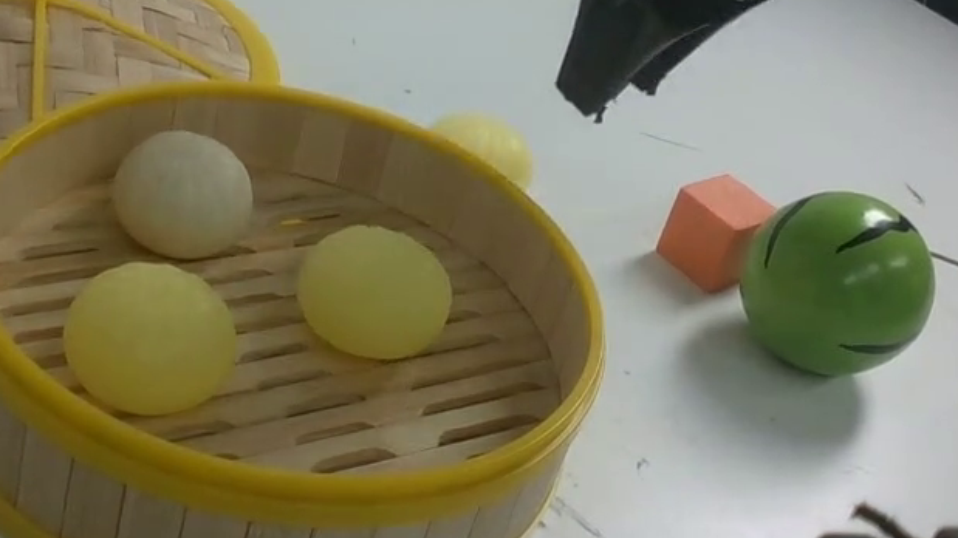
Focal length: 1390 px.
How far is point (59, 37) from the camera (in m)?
0.628
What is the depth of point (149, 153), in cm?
52.4
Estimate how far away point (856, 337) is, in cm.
55.7
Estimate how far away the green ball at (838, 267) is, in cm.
58.8
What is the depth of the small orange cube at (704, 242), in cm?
67.0
